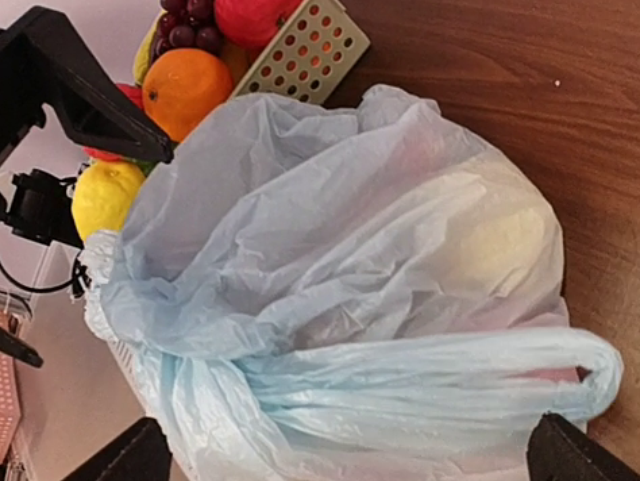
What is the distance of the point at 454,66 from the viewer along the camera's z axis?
304mm

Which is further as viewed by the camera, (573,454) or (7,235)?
(7,235)

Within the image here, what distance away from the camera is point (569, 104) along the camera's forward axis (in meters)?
0.242

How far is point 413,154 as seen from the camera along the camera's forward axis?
22.3cm

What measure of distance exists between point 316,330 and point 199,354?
40 millimetres

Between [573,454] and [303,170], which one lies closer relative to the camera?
[573,454]

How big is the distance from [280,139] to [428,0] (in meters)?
0.202

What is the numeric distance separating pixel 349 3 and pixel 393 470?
1.312 feet

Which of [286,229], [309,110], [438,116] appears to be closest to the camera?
[286,229]

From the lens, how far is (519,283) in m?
0.179

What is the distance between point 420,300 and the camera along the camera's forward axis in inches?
6.49

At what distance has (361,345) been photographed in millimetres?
142

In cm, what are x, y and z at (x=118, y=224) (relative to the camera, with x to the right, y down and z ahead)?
(-15.9, -1.0, 33.8)

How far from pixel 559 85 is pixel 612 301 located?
0.137 m

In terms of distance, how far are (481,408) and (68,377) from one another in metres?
0.599

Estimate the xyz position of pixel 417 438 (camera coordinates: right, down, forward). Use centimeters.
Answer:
(3.2, 6.6, 14.1)

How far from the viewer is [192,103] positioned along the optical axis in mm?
311

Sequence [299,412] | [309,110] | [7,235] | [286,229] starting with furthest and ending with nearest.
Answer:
[7,235]
[309,110]
[286,229]
[299,412]

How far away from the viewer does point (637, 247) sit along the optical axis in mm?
199

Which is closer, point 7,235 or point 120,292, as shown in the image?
point 120,292

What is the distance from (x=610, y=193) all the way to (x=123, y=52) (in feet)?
2.484

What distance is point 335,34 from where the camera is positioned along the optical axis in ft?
1.101

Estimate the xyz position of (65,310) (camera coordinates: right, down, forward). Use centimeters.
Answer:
(-38.4, 11.0, 61.7)
